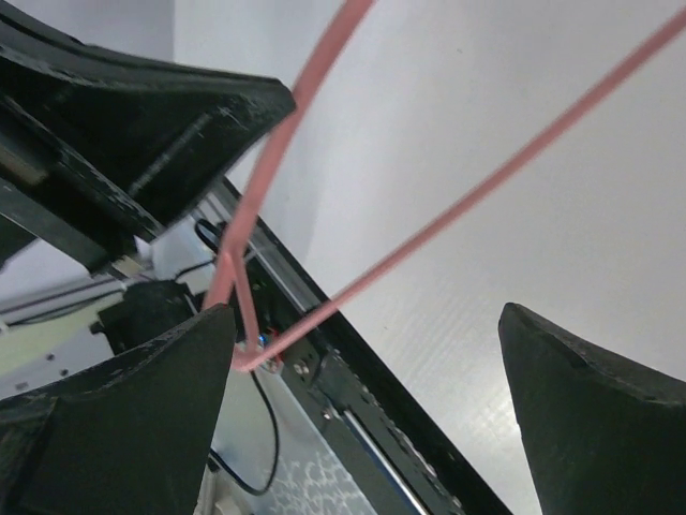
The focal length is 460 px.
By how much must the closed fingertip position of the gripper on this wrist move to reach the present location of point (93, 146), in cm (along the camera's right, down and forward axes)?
(-9.7, -5.7, 2.1)

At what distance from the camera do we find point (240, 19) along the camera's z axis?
38.4cm

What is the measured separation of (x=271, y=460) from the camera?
0.62 meters

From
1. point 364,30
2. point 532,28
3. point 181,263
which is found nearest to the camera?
point 532,28

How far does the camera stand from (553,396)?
102 mm

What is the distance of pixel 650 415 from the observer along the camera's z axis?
6.7cm

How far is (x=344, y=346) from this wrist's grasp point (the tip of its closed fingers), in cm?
27.1

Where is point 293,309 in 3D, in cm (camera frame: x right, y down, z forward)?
(-4.7, 5.0, 45.0)

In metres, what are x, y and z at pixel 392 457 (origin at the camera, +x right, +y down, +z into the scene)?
(0.043, 0.171, 0.393)

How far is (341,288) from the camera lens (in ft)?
1.26

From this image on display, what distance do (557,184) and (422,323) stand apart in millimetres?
140

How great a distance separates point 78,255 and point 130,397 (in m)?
0.10

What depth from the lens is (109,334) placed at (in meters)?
0.39

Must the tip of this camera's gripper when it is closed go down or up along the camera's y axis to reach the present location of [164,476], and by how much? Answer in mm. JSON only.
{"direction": "down", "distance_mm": 29}

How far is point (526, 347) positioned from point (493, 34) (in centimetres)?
16.7

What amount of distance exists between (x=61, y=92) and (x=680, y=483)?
191 mm

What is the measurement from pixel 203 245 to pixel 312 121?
0.854 feet

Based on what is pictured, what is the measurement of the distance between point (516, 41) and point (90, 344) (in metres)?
0.38

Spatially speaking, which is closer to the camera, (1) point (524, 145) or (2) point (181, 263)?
(1) point (524, 145)

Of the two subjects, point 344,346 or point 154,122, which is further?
point 344,346

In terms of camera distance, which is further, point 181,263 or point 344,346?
point 181,263

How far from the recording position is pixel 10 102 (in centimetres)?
14.5

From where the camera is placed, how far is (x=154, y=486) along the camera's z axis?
0.311 ft

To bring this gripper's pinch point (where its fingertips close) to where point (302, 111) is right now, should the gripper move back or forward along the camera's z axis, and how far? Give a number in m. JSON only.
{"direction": "forward", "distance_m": 0.074}

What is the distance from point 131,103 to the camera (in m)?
0.17

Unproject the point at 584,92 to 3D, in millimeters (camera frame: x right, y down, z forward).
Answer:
(105, -72, 194)

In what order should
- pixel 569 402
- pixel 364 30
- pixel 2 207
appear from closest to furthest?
pixel 569 402 < pixel 2 207 < pixel 364 30
